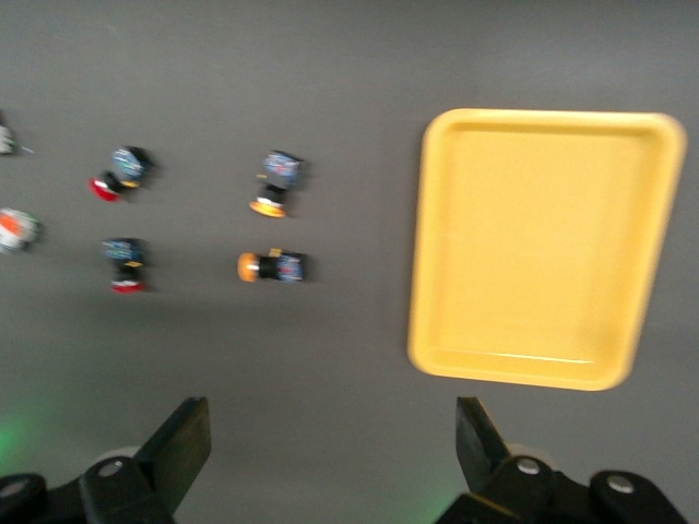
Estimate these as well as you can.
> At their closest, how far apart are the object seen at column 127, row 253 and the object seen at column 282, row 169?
7.7 inches
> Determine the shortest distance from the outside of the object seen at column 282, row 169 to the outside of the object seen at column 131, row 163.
5.8 inches
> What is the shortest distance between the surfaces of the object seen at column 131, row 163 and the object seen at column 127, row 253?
2.1 inches
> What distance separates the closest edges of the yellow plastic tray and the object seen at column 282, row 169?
5.7 inches
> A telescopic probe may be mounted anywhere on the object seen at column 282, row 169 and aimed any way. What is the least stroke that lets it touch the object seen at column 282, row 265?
1.8 inches
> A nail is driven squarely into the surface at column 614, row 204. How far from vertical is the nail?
1°
